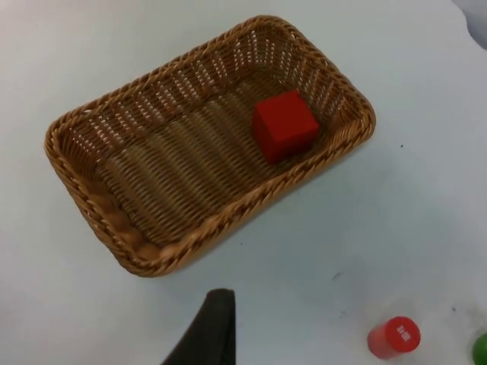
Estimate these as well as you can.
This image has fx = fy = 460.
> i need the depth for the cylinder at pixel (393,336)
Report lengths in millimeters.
About 378 millimeters.
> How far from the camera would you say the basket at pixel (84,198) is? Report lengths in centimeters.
About 42.1 centimeters.
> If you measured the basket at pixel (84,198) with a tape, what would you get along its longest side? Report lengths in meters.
About 0.297 meters.
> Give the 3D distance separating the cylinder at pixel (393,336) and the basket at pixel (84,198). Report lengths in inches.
About 11.4 inches.
